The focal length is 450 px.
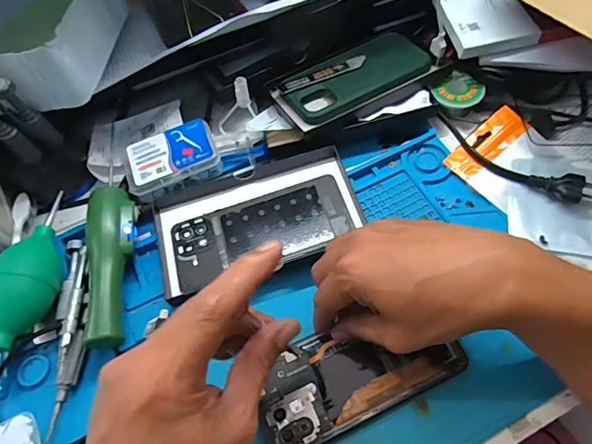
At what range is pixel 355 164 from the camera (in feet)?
1.461

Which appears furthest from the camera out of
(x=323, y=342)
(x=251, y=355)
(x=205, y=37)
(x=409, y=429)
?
(x=205, y=37)

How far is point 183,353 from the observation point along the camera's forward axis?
0.723 feet

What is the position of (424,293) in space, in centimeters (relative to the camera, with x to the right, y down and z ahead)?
(7.5, 4.2, 25.6)

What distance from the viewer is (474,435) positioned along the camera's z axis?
1.026 feet

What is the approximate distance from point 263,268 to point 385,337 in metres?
0.098

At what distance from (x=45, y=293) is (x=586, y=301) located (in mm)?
389

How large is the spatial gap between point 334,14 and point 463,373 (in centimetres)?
48.9

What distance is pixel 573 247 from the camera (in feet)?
1.203

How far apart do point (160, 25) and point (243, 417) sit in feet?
1.289

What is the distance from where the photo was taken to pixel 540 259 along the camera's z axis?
0.842ft

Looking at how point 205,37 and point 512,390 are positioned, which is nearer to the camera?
point 512,390

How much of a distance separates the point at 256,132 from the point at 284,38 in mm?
116

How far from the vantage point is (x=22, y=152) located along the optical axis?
0.404 meters

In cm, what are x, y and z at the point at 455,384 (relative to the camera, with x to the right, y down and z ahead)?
(11.9, 12.2, 32.7)

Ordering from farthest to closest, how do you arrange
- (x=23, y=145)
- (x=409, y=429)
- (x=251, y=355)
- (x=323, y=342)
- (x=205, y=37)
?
1. (x=205, y=37)
2. (x=23, y=145)
3. (x=323, y=342)
4. (x=409, y=429)
5. (x=251, y=355)

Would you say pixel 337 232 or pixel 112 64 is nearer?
pixel 337 232

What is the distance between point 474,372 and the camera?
32.8 centimetres

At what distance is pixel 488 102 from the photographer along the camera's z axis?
46.0 centimetres

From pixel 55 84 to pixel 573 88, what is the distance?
19.22 inches

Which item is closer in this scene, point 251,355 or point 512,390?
point 251,355

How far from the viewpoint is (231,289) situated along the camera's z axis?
23.1 centimetres

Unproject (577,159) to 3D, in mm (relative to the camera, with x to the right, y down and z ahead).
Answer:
(268, -59, 408)
